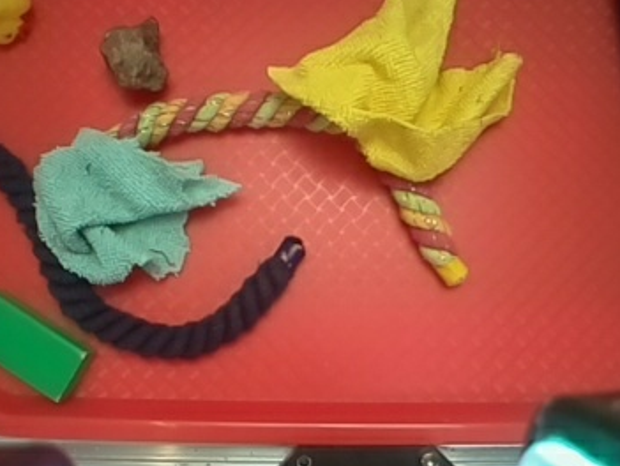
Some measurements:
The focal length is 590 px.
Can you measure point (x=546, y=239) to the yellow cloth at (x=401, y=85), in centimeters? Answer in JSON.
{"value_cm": 10.9}

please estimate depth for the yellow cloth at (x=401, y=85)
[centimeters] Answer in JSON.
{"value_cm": 28.5}

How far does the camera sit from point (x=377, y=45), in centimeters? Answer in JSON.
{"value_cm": 28.8}

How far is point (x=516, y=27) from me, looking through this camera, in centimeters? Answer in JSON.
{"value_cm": 31.7}

